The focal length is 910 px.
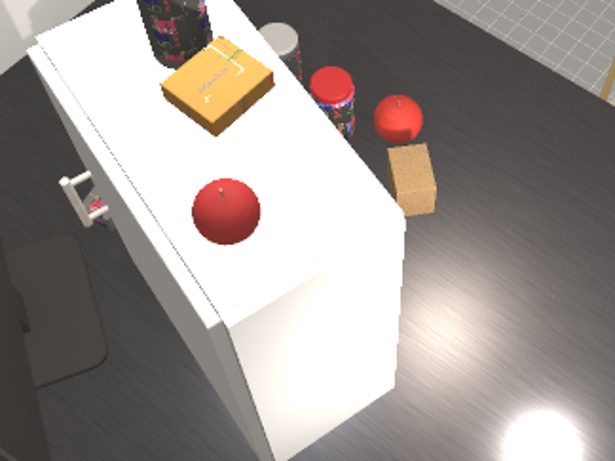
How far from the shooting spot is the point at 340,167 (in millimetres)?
870

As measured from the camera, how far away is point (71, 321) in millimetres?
1330

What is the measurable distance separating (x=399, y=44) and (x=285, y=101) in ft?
2.26

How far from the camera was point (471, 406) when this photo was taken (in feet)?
4.07

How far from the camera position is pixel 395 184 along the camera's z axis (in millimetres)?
1329

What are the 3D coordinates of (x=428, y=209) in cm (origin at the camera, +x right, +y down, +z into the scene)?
(18.4, -3.2, 137.6)

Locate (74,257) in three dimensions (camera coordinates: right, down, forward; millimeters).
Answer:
(-332, 37, 1378)

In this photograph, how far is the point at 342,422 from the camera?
1.24m

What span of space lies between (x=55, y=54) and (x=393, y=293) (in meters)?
0.42

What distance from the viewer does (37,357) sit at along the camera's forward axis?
1.31 m

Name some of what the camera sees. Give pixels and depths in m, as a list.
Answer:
- box [217, 86]: 0.891 m
- jar [335, 97]: 1.352 m

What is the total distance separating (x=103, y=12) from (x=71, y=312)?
51.0 cm

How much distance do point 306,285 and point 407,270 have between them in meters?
0.54

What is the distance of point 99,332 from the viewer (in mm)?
1319

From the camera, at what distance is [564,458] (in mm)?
1198
